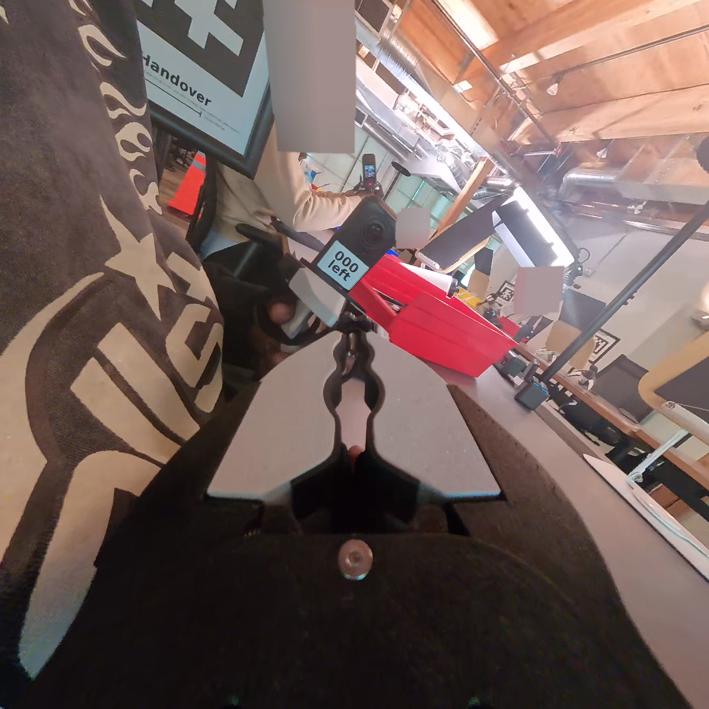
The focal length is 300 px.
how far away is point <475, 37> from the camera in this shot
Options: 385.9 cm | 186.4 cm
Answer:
385.9 cm
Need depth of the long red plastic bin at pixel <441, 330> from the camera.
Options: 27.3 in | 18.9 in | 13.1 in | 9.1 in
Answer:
18.9 in
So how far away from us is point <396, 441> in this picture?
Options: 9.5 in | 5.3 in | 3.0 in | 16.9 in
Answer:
3.0 in
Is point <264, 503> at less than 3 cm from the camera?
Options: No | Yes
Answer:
No
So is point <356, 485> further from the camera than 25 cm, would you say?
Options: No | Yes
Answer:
No
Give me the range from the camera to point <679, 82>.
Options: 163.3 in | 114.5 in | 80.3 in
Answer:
114.5 in
